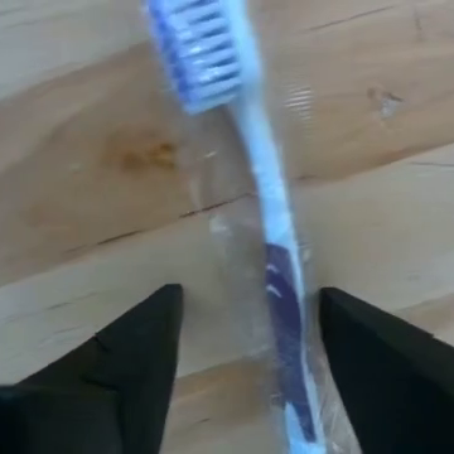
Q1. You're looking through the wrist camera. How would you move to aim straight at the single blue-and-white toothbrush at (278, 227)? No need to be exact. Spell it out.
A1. Right: one centimetre, up: two centimetres.

